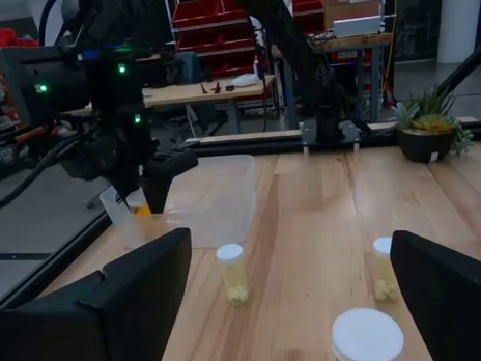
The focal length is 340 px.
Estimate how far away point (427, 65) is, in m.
4.723
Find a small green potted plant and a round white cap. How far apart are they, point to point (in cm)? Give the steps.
Small green potted plant: pixel (432, 135), depth ~ 57.9 cm
Round white cap: pixel (229, 252), depth ~ 32.8 cm
Difference across the image ~ 35.9 cm
Depth difference = 57.9 - 32.8 = 25.1 cm
Total distance = sqrt(difference across the image**2 + depth difference**2) = sqrt(35.9**2 + 25.1**2) = 43.8 cm
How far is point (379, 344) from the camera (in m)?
0.209
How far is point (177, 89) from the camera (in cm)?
265.5
